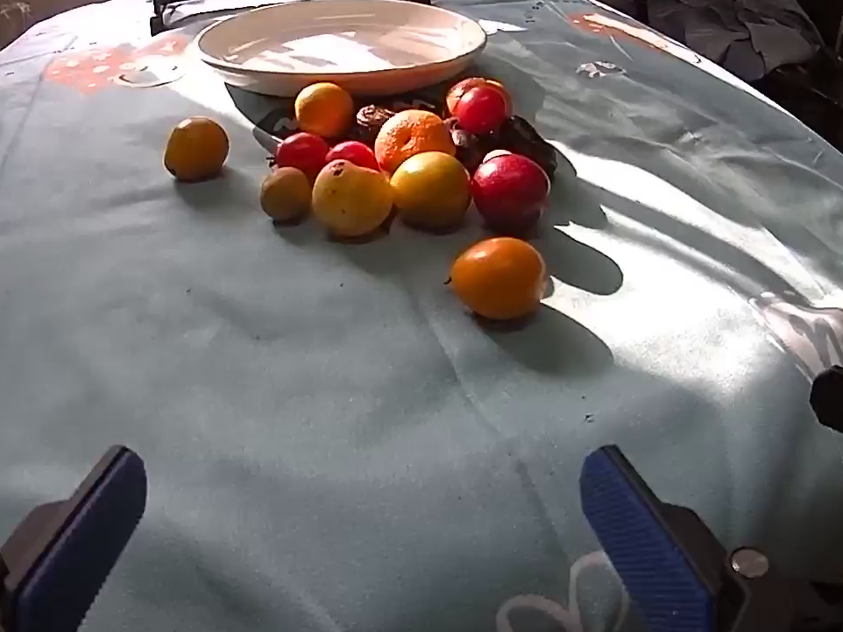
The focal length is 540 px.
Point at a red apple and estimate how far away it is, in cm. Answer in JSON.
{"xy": [480, 113], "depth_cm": 29.7}
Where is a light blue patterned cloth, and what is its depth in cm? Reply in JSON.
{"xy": [363, 583], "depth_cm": 13.3}
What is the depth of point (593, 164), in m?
0.32
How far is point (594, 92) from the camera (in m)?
0.41
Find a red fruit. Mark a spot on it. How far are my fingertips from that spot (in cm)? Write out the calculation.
Where the fingertips would meet: at (360, 435), depth ≈ 13.1 cm
Red fruit: at (509, 184), depth ≈ 25.0 cm
Forward = object depth - fingertip depth = 25.0 - 13.1 = 11.9 cm
Right of the fingertips ≈ 7.2 cm
Down from the fingertips ≈ -8.9 cm
Straight-line distance = √(forward² + right² + down²) = √(11.9² + 7.2² + (-8.9)²) = 16.5 cm
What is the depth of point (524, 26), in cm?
53.8
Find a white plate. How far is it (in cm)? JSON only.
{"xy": [378, 45], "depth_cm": 47.1}
